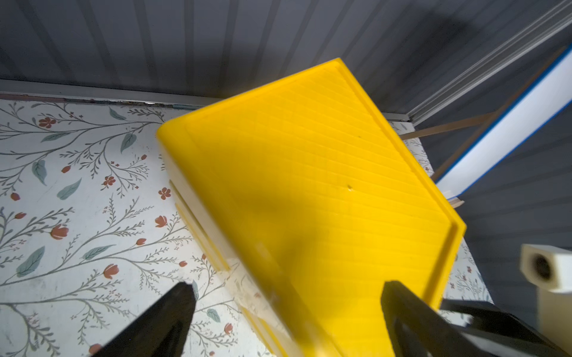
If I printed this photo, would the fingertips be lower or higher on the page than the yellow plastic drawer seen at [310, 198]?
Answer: lower
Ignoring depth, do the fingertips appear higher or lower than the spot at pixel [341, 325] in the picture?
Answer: higher
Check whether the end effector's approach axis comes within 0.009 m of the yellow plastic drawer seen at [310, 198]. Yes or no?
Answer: no
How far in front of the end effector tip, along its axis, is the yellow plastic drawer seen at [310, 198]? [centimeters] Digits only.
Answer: 5.3
